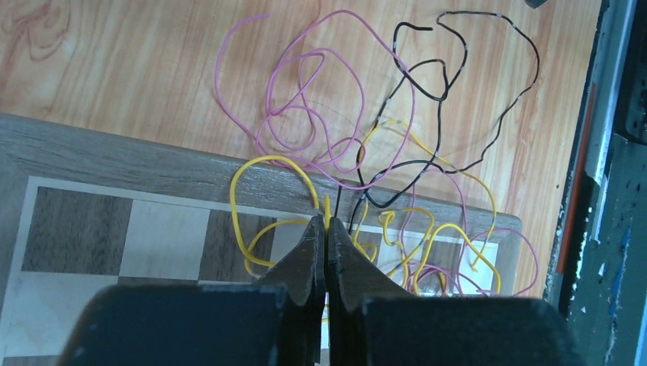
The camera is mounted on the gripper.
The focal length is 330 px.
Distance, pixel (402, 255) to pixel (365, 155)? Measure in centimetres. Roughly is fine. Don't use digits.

Six centimetres

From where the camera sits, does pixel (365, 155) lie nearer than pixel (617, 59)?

Yes

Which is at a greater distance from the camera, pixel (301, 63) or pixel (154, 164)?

Pixel (301, 63)

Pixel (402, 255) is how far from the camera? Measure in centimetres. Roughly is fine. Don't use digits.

Eighteen centimetres

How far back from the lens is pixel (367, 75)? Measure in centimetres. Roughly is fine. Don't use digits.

Twenty centimetres

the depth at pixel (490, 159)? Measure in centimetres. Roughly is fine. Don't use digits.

Twenty-four centimetres

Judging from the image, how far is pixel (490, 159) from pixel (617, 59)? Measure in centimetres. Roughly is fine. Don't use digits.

Nineteen centimetres

